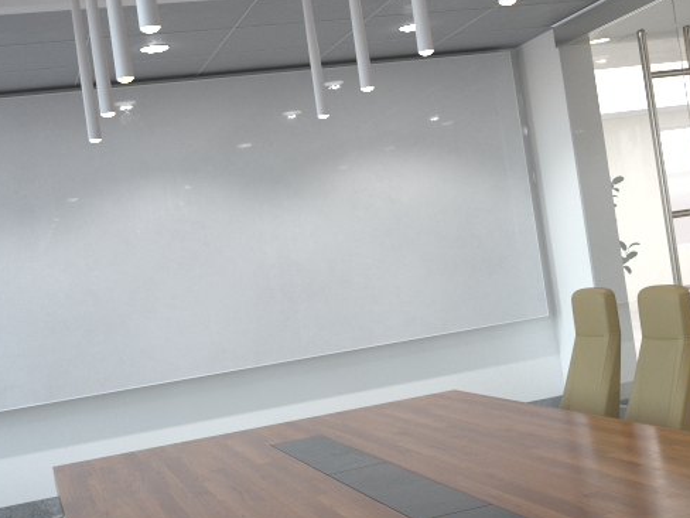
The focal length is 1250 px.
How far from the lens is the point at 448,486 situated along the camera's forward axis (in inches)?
178

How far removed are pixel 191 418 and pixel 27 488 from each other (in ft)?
4.60

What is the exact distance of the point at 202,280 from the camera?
1070 centimetres

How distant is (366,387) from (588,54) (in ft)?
11.5

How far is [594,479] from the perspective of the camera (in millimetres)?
4203

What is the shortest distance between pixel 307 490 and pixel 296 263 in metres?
6.06

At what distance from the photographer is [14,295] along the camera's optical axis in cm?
1033

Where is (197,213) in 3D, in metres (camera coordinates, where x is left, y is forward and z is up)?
(1.23, 10.71, 0.39)

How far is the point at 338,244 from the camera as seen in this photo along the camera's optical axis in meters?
11.0

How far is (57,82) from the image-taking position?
10.3m

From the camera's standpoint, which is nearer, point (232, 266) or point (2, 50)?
point (2, 50)

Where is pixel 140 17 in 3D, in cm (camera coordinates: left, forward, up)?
(69, 435, 82)

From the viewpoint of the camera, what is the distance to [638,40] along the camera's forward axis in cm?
896

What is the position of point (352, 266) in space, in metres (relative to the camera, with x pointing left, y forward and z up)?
(-0.07, 11.02, -0.07)

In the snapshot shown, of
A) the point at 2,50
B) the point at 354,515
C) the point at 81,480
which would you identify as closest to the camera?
the point at 354,515

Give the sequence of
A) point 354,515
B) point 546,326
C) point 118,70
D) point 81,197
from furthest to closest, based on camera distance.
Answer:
point 546,326, point 81,197, point 118,70, point 354,515

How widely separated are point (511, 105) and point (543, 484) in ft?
24.8

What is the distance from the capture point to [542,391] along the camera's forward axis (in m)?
11.6

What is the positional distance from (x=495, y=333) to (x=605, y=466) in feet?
23.5

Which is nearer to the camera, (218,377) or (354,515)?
(354,515)

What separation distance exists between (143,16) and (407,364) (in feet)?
24.0

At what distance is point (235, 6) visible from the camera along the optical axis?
8308 millimetres

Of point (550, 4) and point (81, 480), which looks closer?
point (81, 480)
